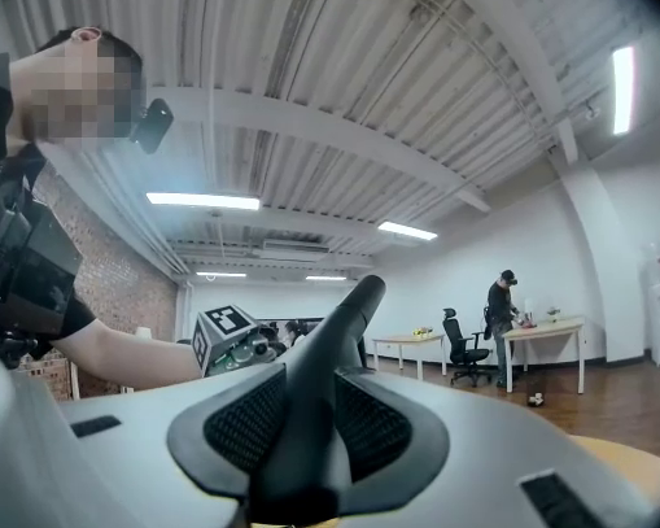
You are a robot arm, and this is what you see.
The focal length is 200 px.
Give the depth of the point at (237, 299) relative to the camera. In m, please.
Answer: 4.38 m
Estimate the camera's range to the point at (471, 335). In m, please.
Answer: 2.85 m
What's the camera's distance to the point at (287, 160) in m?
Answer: 2.07 m
